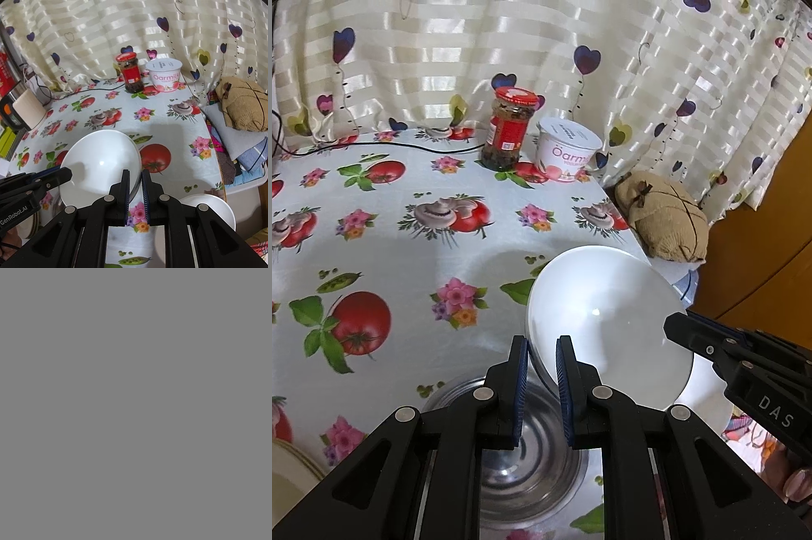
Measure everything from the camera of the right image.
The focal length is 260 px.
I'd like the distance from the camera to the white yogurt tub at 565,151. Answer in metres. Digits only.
0.375
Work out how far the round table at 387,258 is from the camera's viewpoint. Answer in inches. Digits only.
9.6
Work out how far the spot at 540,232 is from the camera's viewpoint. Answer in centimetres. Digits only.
33.7
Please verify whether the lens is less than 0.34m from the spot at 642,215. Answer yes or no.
No
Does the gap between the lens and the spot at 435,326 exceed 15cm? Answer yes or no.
Yes
